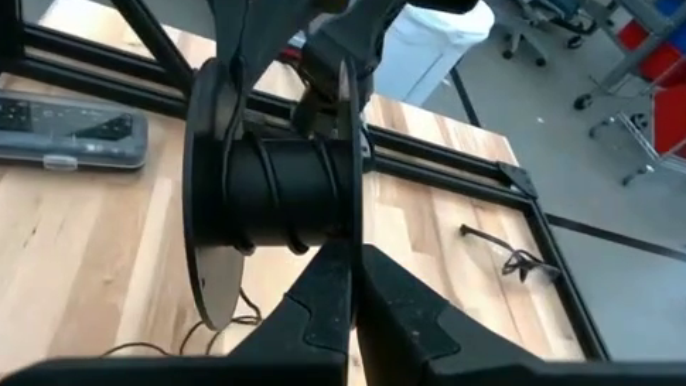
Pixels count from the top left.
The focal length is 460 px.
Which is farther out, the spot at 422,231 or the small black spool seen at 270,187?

spot at 422,231

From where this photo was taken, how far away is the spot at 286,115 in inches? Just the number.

24.0

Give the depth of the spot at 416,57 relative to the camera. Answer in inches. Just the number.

67.8

